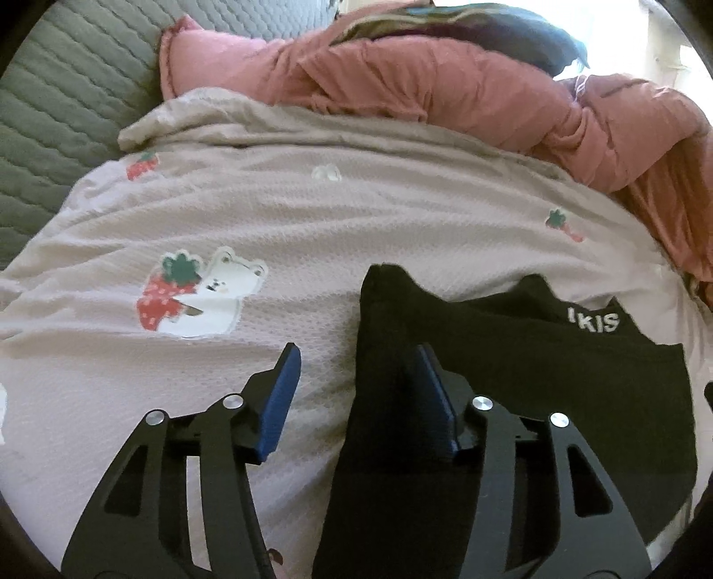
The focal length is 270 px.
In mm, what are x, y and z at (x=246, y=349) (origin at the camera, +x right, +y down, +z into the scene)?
(-64, 38, 148)

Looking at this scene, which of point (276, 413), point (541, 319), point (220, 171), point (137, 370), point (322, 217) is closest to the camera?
point (276, 413)

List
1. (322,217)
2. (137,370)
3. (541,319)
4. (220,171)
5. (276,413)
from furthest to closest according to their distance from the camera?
(220,171)
(322,217)
(541,319)
(137,370)
(276,413)

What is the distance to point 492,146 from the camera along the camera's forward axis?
340mm

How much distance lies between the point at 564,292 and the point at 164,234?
0.366m

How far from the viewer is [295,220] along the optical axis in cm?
22.3

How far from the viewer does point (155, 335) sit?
139 mm

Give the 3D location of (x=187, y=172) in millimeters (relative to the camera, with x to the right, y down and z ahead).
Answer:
(-205, -137, 269)

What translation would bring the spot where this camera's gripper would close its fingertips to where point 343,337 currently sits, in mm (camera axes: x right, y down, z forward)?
(-7, -3, 33)

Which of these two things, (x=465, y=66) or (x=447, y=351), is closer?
(x=447, y=351)

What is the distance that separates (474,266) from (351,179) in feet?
0.532

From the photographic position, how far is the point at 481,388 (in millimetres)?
130

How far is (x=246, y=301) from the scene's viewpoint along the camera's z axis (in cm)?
16.9

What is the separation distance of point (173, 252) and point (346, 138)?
0.861 ft

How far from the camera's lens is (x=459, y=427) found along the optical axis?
2.60 inches

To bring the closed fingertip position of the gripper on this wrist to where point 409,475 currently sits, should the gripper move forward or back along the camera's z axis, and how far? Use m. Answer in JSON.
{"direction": "back", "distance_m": 0.038}

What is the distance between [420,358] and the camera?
0.351 ft

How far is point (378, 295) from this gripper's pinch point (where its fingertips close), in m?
0.040

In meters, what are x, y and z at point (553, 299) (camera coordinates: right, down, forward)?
(0.169, 0.013, 0.190)

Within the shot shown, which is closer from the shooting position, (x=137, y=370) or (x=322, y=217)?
(x=137, y=370)

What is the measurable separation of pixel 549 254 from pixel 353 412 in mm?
252

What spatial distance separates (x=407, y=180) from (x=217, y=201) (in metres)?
0.203

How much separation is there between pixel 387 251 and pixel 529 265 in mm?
134

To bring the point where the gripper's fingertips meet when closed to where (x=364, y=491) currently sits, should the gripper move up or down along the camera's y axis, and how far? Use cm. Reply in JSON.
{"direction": "down", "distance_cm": 5.0}

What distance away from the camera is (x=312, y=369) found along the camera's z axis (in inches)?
5.77

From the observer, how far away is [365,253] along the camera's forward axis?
20.8 centimetres
